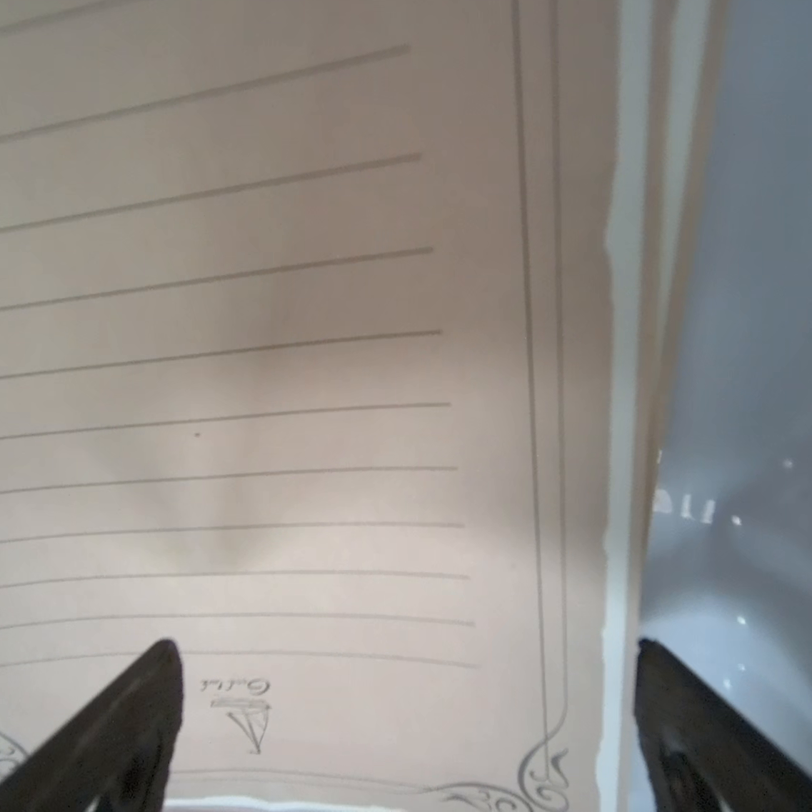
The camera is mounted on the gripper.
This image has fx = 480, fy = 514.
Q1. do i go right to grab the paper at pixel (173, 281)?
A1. No

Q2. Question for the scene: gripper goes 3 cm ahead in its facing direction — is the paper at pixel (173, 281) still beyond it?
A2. No

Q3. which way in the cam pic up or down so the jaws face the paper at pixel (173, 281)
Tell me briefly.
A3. Go up.

